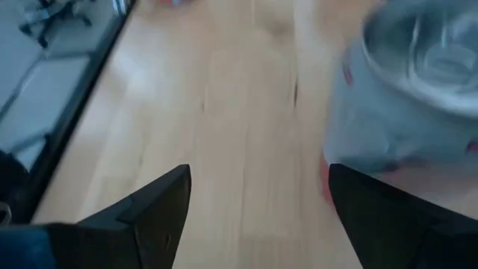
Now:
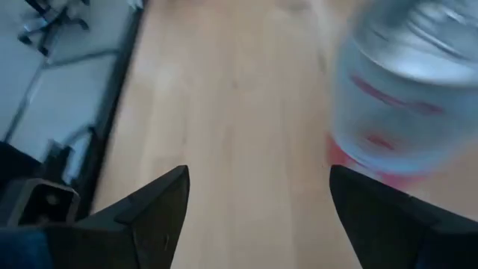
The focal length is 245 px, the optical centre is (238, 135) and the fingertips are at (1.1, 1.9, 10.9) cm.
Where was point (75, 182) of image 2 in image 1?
[13, 197]
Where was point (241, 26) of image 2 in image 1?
[220, 44]
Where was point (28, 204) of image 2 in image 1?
out of view
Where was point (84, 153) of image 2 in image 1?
[31, 165]
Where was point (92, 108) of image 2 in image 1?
[55, 114]
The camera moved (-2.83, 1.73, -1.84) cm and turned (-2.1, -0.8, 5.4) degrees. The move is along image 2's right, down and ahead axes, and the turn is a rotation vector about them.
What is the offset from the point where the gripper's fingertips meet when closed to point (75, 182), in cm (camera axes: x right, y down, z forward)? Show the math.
Same point in image 1: (13, 197)
Lens distortion: small
Without the rotation = (13, 197) rotated by (2.1, 0.8, -5.4) degrees = (28, 207)
Disparity in x = 28 − 75 = -47 px
Pixels from centre = 28 − 238 = -210 px
Depth = (focal length × move right − pixels from centre × move ahead) ÷ disparity = (245 × (-2.83) − (-210) × (-1.84)) ÷ (-47) = (-693.35 − 386.4) ÷ (-47) = -1079.75 ÷ (-47) = 23.0 cm
Right of the camera ≈ -15.6 cm
Down from the camera ≈ 4.5 cm
Offset = (right, down, depth) − fingertips = (-15.6, 4.5, 23.0) − (1.1, 1.9, 10.9) = (-16.7, 2.6, 12.1) cm
Would closing now pinch that exact spot? no
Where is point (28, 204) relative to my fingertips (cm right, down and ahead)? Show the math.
Same point in image 1: out of view, so can't triangulate
Estimated depth ≈ 18.2 cm
Right of the camera ≈ -15.8 cm
Down from the camera ≈ 5.2 cm
Offset = (right, down, depth) − fingertips = (-15.8, 5.2, 18.2) − (1.1, 1.9, 10.9) = (-16.9, 3.3, 7.3) cm
Would closing now pinch that exact spot? no
